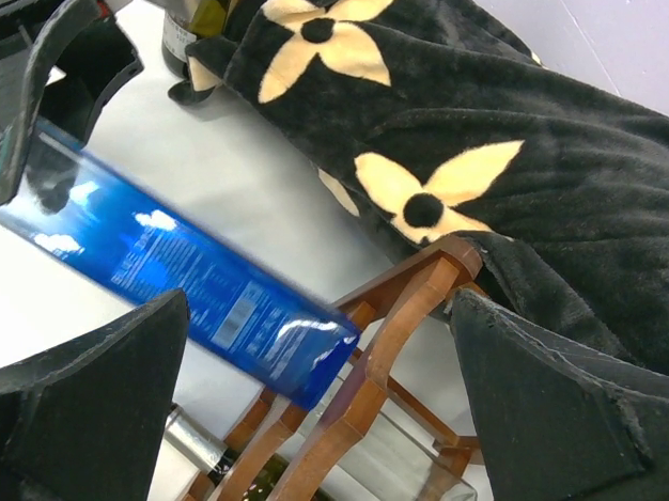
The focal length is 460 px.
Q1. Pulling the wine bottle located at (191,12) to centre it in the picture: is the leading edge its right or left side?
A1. right

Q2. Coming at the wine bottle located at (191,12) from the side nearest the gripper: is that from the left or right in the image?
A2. right

